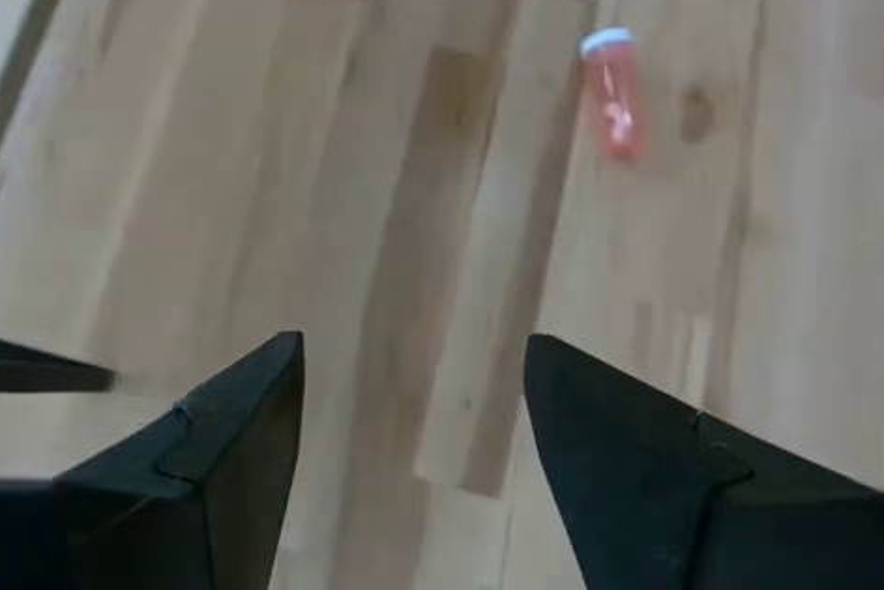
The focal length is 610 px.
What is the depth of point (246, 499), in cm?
6.9
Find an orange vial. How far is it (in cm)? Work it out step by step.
Pixel: (611, 57)
Opposite edges: (605, 31), (625, 160)
Size in pixels = √((625 − 605)² + (160 − 31)²) = 131 px
Physical size ≈ 6.8 cm
Depth = focal length × physical size / size in pixels = 610 × 6.8 / 131 = 31.7 cm
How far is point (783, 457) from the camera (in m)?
0.065
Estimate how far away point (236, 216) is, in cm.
32.2
